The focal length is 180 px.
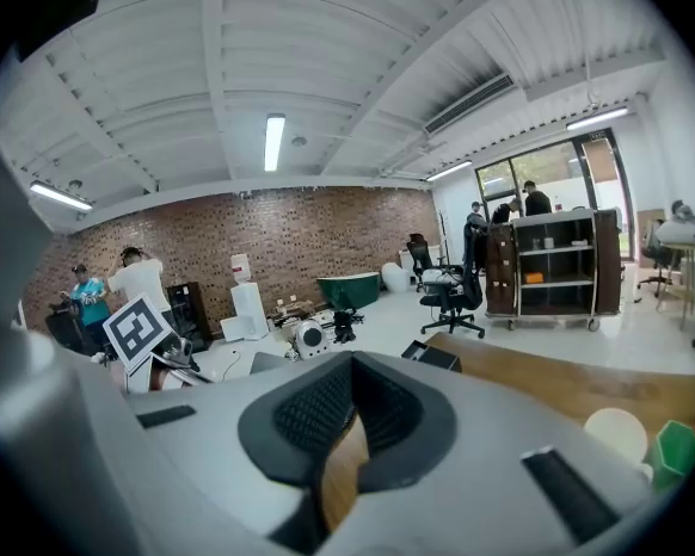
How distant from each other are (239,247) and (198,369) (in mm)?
1878

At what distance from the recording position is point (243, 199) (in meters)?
2.590

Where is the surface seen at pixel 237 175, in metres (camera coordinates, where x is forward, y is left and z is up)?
(2.425, 1.831, 1.654)

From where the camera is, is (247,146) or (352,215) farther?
(352,215)

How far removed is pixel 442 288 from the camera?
1.442 metres

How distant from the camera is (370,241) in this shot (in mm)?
3623

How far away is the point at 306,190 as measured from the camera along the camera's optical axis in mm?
3030

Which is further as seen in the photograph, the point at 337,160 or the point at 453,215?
the point at 453,215

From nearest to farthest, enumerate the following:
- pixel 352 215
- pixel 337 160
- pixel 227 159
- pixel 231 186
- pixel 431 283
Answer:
pixel 431 283 < pixel 227 159 < pixel 231 186 < pixel 337 160 < pixel 352 215

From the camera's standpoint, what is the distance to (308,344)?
1.629 metres

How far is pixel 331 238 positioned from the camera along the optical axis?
3285mm

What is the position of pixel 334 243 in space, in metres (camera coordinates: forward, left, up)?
(3.323, 0.237, 0.639)

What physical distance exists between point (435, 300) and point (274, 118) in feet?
7.216

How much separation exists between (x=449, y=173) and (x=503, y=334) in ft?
13.480

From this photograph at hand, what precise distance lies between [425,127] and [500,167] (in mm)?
2429

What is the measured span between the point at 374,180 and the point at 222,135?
2.939m

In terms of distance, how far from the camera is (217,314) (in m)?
2.515

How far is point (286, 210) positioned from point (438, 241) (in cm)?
381.9

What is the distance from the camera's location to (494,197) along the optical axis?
3.065m

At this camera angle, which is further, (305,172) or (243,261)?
(305,172)

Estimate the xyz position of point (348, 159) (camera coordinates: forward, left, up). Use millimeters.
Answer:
(2889, -5, 2168)

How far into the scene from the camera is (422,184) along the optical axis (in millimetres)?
4078

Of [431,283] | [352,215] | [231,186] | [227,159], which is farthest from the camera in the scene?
[352,215]
